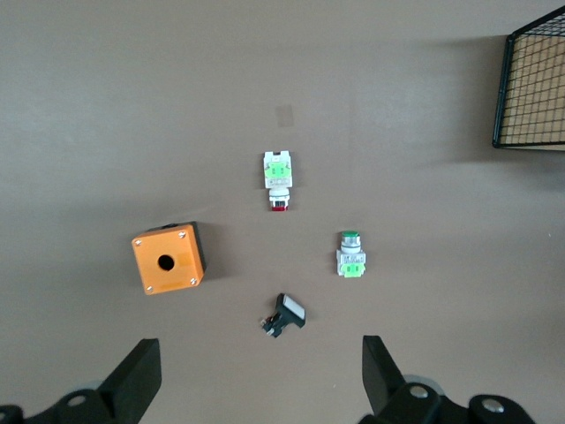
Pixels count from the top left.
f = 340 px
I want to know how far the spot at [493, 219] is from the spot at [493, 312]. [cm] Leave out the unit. 15.4
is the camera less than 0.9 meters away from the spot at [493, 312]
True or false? true
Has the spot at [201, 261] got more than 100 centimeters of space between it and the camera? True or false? false
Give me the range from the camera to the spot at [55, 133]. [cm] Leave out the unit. 45.9
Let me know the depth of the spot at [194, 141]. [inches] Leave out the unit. 18.6
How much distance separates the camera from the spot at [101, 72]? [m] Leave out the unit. 0.449
